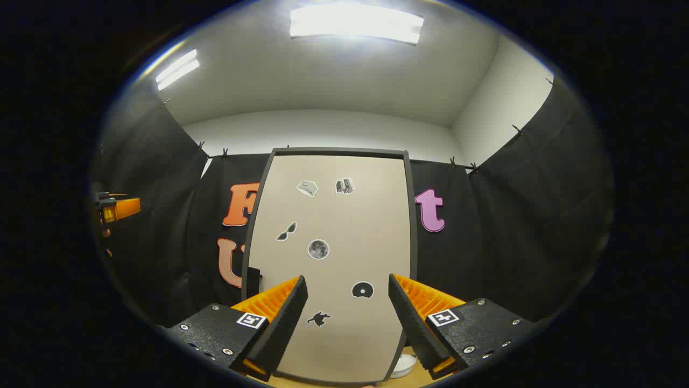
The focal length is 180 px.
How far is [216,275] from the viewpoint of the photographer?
0.617 metres

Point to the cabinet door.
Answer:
(334,226)
